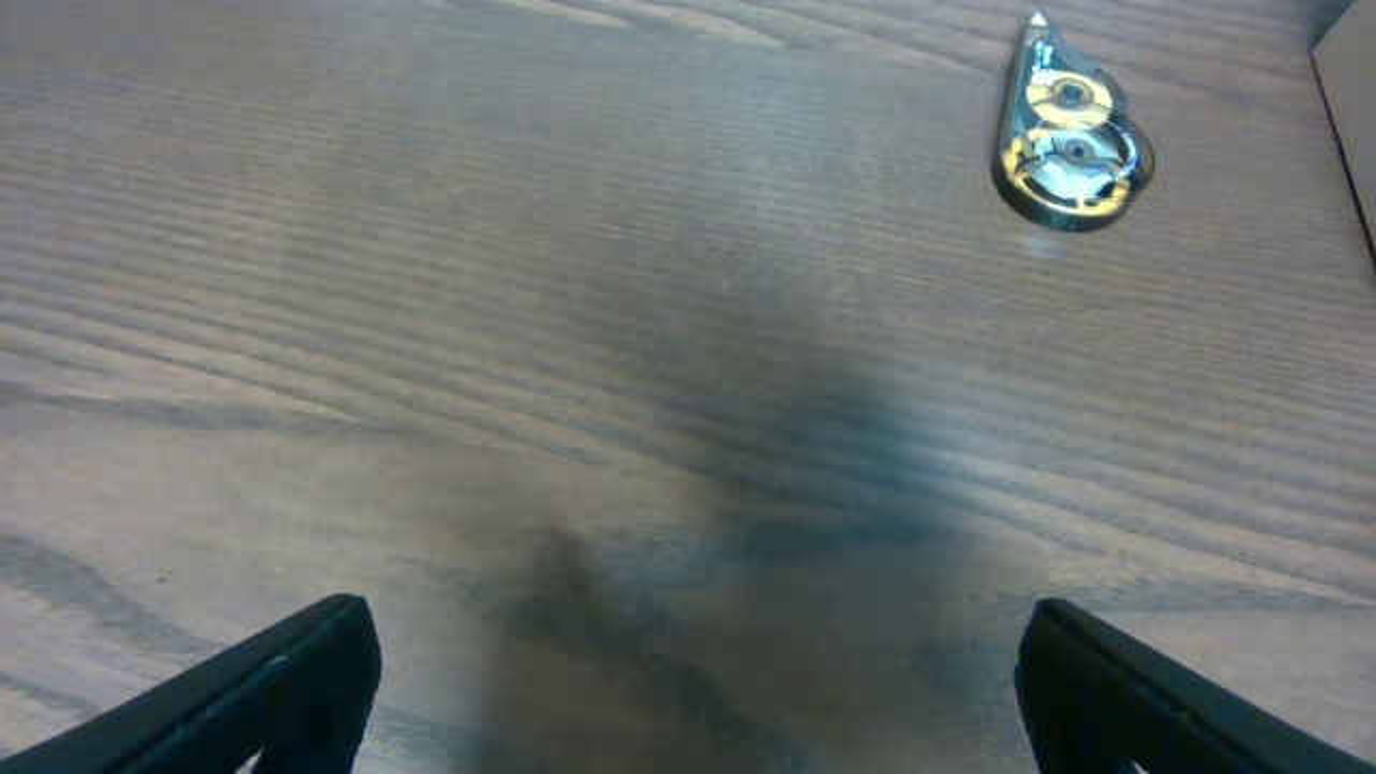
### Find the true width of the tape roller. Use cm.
5.6

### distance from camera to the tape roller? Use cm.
22.5

